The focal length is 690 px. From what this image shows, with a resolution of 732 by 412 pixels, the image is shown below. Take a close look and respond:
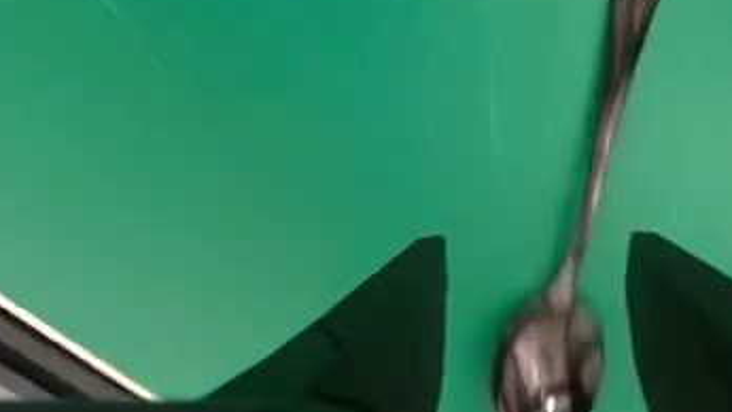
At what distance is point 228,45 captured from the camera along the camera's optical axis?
0.671 ft

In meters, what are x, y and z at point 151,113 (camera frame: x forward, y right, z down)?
(0.211, -0.062, -0.028)

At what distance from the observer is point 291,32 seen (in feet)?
0.670

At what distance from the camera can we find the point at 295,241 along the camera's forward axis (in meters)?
0.230

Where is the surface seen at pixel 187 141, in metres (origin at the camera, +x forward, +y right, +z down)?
(0.215, -0.053, -0.020)

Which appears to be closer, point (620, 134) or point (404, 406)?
point (404, 406)

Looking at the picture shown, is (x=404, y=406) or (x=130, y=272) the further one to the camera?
(x=130, y=272)

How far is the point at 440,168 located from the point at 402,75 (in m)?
0.033

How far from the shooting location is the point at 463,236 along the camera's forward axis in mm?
233

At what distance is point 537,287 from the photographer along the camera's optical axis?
0.797 feet

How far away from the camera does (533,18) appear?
0.681ft

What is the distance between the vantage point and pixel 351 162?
0.221 m

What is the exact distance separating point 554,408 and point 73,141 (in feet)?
0.603

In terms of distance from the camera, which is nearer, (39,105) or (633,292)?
(633,292)

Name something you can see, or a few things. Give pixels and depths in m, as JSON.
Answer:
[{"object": "silver spoon", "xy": [548, 368], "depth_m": 0.242}]

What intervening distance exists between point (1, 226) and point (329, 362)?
0.187 m

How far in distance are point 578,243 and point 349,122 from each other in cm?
9.1

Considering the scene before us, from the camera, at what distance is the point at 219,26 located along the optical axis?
0.202 meters
